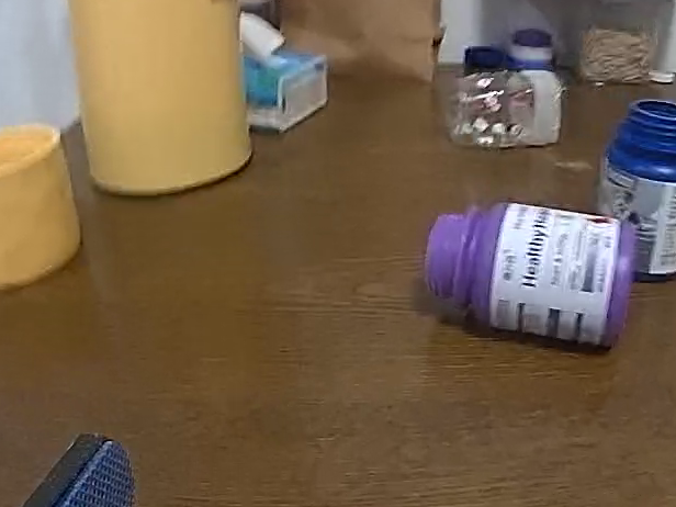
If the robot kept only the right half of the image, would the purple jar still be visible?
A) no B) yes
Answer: B
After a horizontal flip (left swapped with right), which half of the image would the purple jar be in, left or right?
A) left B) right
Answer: A
